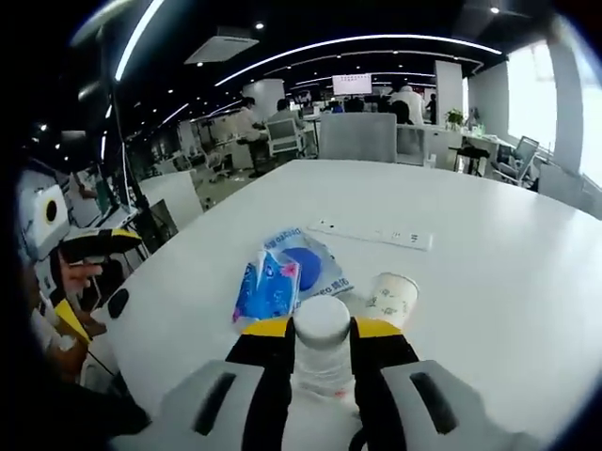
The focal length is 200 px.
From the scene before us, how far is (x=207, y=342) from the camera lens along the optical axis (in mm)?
255

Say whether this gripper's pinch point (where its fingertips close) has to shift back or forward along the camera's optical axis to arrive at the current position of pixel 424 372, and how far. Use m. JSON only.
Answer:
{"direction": "back", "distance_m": 0.073}

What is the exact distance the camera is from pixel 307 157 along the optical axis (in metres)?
2.979

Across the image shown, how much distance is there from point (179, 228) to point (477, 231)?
2.229 metres

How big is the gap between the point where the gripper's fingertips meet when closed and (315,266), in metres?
0.239

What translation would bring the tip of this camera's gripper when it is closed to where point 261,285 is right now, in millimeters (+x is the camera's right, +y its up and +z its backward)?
(-104, -36, -175)

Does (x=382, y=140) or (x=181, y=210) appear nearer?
(x=382, y=140)

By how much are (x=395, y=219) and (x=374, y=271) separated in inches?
7.54

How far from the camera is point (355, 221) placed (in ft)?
1.649

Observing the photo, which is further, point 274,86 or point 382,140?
point 274,86

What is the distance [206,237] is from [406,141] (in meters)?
1.686

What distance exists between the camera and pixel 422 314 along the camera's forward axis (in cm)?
26.3

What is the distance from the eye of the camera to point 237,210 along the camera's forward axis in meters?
0.647

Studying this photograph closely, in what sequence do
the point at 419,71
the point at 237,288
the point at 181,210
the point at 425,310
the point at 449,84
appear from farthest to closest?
the point at 419,71, the point at 449,84, the point at 181,210, the point at 237,288, the point at 425,310

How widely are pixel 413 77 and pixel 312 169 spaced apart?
17.725 feet

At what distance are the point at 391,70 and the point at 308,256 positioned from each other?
5975mm

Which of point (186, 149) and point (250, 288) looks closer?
point (250, 288)

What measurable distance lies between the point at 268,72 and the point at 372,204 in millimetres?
5873

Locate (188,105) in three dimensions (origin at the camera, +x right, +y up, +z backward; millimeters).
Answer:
(-3750, 3527, -3959)

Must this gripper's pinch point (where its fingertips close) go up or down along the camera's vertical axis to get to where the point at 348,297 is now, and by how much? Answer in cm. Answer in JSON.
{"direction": "down", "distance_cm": 5.9}

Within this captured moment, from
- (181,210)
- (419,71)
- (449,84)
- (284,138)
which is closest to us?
(181,210)

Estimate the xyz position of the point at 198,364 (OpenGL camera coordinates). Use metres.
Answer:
(-0.192, -0.217, -0.218)

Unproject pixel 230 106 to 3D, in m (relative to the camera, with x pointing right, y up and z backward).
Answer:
(-2.554, 3.523, -4.541)

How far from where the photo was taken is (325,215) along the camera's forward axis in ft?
1.787

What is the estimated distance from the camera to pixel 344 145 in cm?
106.2

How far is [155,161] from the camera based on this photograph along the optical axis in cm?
366.1

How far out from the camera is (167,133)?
379.4cm
